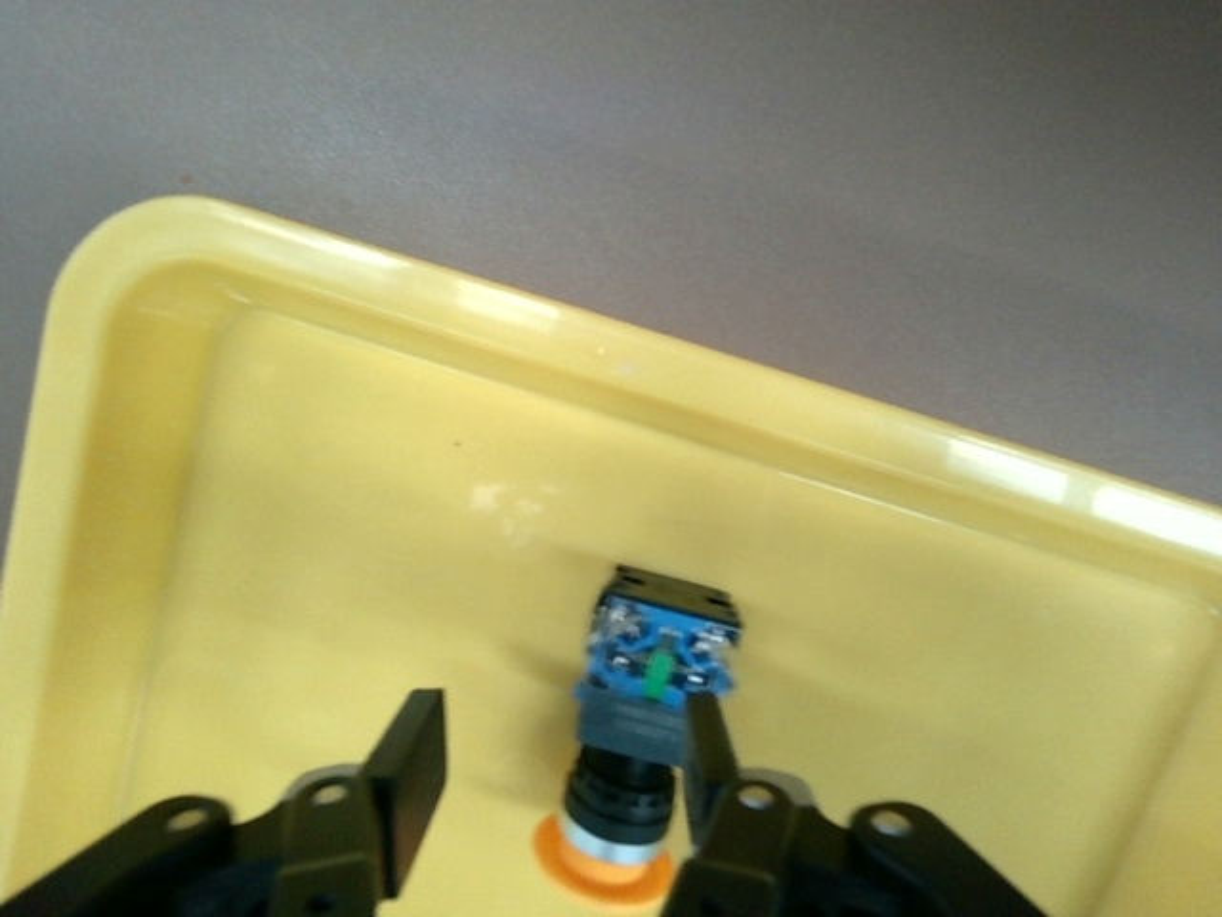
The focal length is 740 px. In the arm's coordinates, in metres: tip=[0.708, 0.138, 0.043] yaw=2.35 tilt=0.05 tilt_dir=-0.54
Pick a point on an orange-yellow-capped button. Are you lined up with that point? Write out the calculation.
Orange-yellow-capped button: at (650, 736)
Spot straight below the gripper: (574, 697)
Offset right in the picture ≈ 0.018 m
Offset up in the picture ≈ -0.008 m
Picture right, in the arm's axes = (cos(yaw), sin(yaw)) = (cos(2.35), sin(2.35)) = (-0.703, 0.711)
Picture up, in the arm's axes = (-sin(yaw), cos(yaw)) = (-0.711, -0.703)
Move = offset right * picture right + offset up * picture up = 0.018 * (-0.703, 0.711) + (-0.008) * (-0.711, -0.703) = (-0.007, 0.018) m
Target = tip + move = (0.708, 0.138) + (-0.007, 0.018) = (0.701, 0.156) m
Length of the move = sqrt((-0.007)^2 + 0.018^2) = 0.019 m
Lined up (within 0.02 m)? 0.019 < 0.02, so yes
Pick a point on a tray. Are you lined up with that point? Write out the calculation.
Tray: at (287, 478)
Spot straight below the gripper: (574, 697)
Offset right in the picture ≈ -0.081 m
Offset up in the picture ≈ 0.050 m
Picture right, in the arm's axes = (cos(yaw), sin(yaw)) = (cos(2.35), sin(2.35)) = (-0.703, 0.711)
Picture up, in the arm's axes = (-sin(yaw), cos(yaw)) = (-0.711, -0.703)
Move = offset right * picture right + offset up * picture up = -0.081 * (-0.703, 0.711) + 0.050 * (-0.711, -0.703) = (0.021, -0.093) m
Target = tip + move = (0.708, 0.138) + (0.021, -0.093) = (0.729, 0.045) m
Length of the move = sqrt(0.021^2 + (-0.093)^2) = 0.095 m
Lined up (within 0.02 m)? 0.095 >= 0.02, so no
